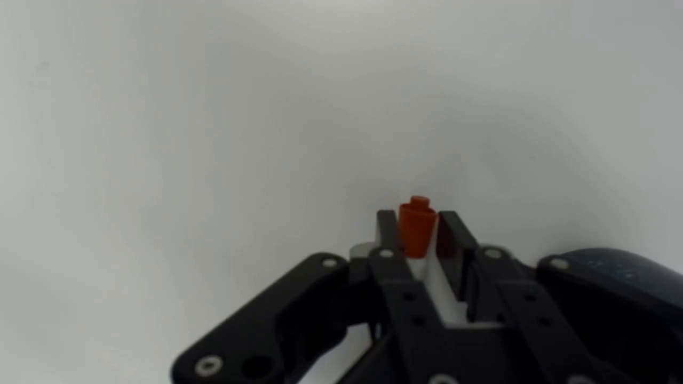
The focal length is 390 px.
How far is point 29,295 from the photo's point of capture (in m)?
0.216

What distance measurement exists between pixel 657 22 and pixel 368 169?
14.5cm

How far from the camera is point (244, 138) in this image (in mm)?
195

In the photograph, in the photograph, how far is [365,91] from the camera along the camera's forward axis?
0.615 ft

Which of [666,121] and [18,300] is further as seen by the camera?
[18,300]

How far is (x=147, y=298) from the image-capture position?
214mm

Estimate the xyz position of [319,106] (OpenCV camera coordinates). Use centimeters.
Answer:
(-1.2, -4.2, 19.0)

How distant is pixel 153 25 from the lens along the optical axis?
187 millimetres

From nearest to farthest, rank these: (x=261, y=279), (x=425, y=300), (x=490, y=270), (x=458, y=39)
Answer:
(x=425, y=300) < (x=490, y=270) < (x=458, y=39) < (x=261, y=279)

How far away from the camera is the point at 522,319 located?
0.089m

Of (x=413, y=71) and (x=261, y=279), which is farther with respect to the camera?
(x=261, y=279)

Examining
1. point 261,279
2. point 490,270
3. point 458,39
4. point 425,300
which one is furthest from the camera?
point 261,279

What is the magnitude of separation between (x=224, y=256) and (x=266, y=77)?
94mm

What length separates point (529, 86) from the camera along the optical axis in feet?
0.601

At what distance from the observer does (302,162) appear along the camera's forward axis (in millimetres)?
195

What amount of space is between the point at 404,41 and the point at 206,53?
0.094m

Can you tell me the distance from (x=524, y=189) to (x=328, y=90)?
10.7cm

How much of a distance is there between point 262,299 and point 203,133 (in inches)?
4.71

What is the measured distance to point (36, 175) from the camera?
20.4 centimetres

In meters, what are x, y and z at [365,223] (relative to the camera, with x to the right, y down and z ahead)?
(0.011, 0.015, 0.200)

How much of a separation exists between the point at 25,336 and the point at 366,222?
20.3 centimetres

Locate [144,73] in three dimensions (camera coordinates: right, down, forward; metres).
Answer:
(-0.097, -0.059, 0.191)

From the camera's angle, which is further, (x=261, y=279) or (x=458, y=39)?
(x=261, y=279)
